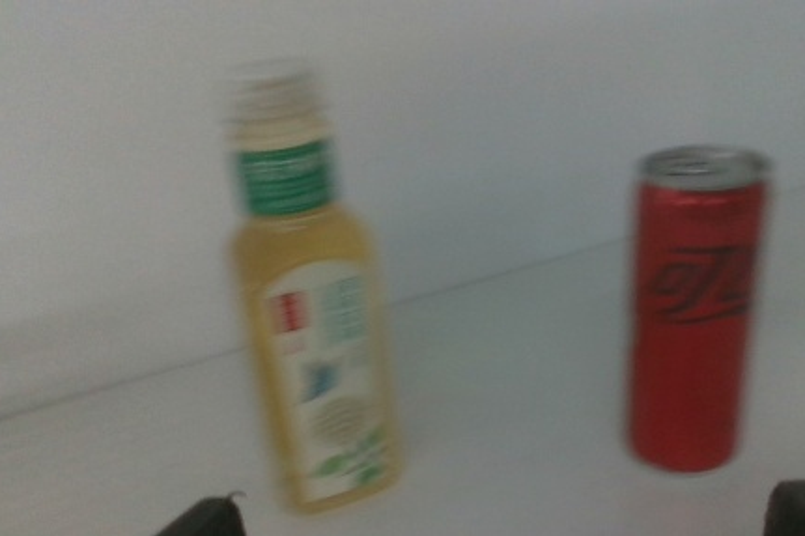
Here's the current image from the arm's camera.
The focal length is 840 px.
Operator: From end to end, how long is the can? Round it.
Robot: 0.15 metres.
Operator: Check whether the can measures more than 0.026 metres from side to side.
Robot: Yep.
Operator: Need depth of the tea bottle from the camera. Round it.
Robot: 0.37 metres.
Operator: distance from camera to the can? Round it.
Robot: 0.36 metres.
